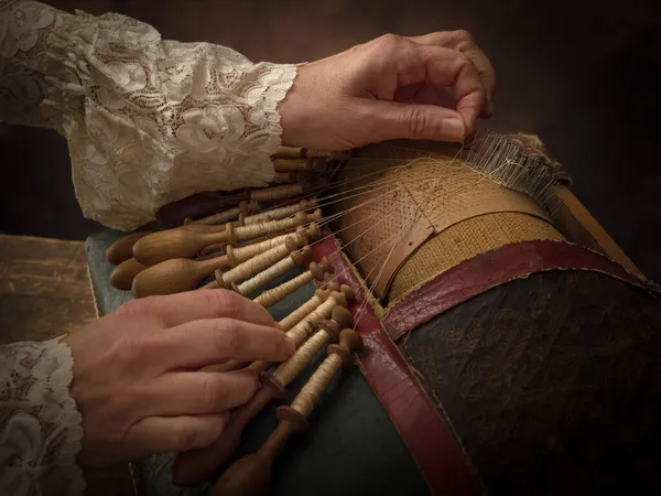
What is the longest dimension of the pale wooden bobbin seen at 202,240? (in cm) 10.5 centimeters
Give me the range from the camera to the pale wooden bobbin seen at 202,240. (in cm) 38.4 centimeters
